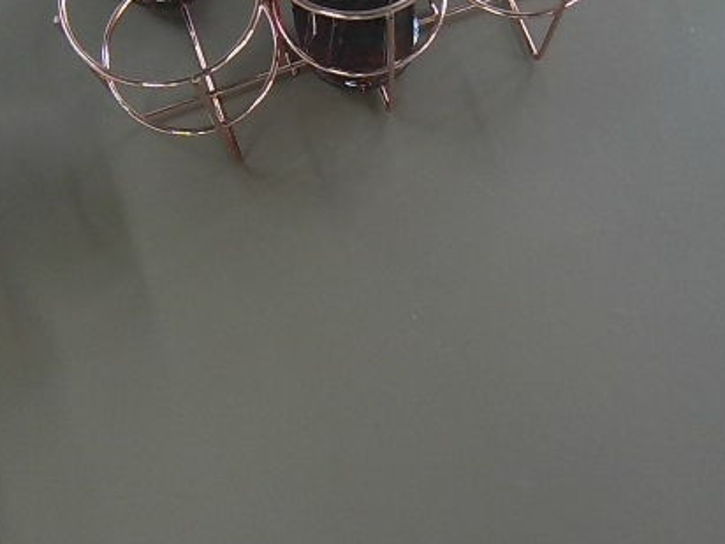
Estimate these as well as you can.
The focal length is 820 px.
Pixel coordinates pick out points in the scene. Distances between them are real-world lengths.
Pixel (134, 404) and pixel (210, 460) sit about 5.0cm from each other.
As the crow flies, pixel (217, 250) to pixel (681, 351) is 25.5cm.
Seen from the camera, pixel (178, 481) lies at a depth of 42.7cm.
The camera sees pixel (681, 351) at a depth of 43.1cm.
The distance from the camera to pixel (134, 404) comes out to 43.5cm.
